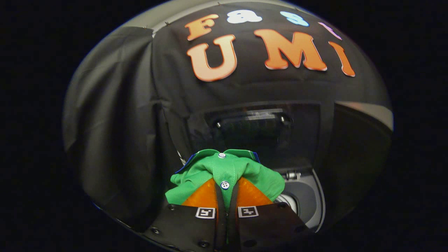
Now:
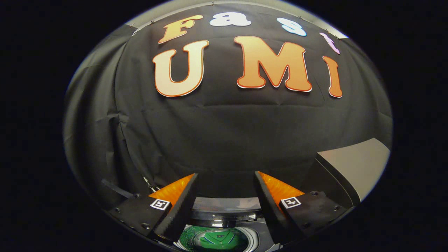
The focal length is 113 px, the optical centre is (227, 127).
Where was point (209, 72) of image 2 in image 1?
[240, 59]
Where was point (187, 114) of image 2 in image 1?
[228, 93]
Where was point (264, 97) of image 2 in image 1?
[289, 75]
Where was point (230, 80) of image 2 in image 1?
[259, 64]
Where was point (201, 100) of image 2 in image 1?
[239, 81]
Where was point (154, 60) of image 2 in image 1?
[188, 53]
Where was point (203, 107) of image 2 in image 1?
[241, 86]
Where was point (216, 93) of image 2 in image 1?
[250, 74]
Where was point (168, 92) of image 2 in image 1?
[207, 78]
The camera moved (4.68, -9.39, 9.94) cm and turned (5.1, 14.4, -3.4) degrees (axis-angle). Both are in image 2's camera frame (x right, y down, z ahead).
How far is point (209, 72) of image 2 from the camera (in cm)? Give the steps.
Match in image 1: (240, 59)
Lens distortion: too large to triangulate
Depth ≈ 41.7 cm
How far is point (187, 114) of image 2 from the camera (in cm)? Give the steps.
Match in image 1: (228, 93)
Lens distortion: too large to triangulate
Depth ≈ 47.6 cm
